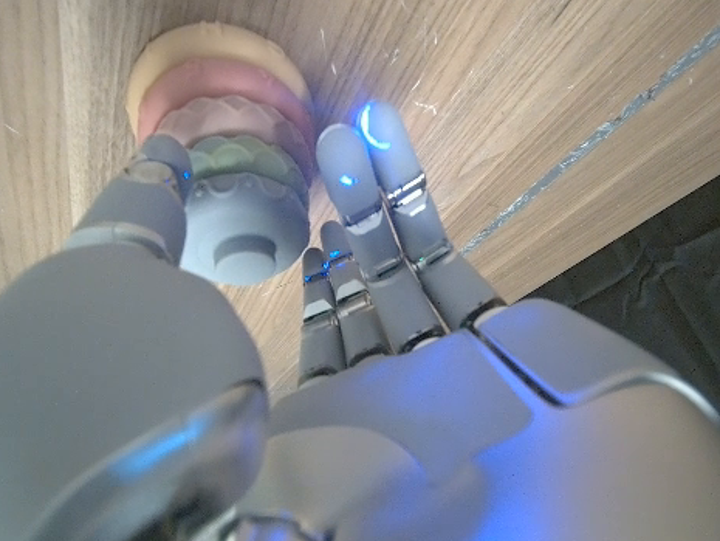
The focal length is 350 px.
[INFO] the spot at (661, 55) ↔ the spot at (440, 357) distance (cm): 29.6
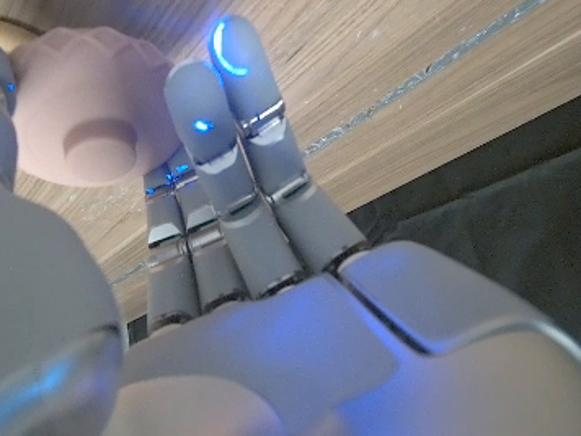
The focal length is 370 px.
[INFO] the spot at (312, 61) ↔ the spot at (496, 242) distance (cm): 38.3
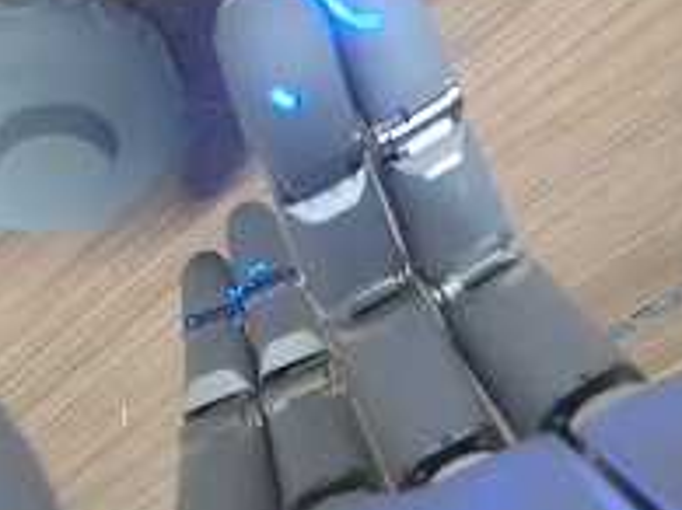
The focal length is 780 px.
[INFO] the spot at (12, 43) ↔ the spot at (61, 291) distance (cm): 9.6
